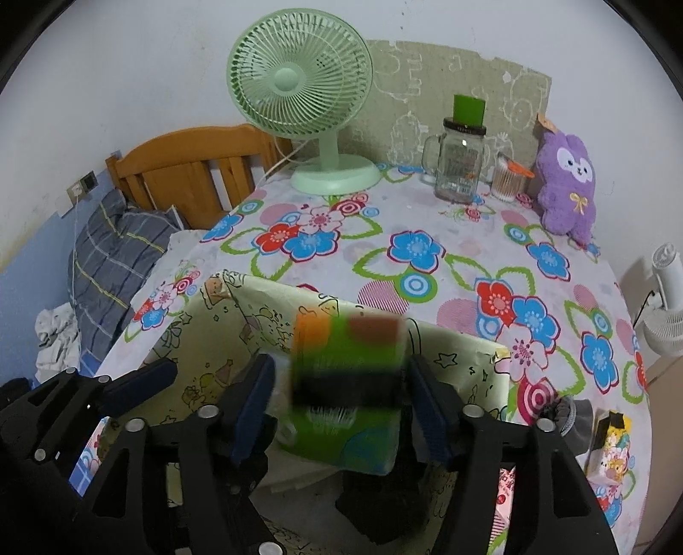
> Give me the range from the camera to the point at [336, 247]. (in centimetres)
The camera is 33.6 centimetres from the point at [336, 247].
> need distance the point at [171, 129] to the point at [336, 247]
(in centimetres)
Straight line: 74.0 centimetres.
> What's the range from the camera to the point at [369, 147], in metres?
The depth is 0.518 metres.
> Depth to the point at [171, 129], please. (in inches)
About 23.0 inches.
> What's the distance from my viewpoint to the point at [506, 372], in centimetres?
It's about 11.0 centimetres away.
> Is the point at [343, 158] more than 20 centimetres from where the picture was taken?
yes
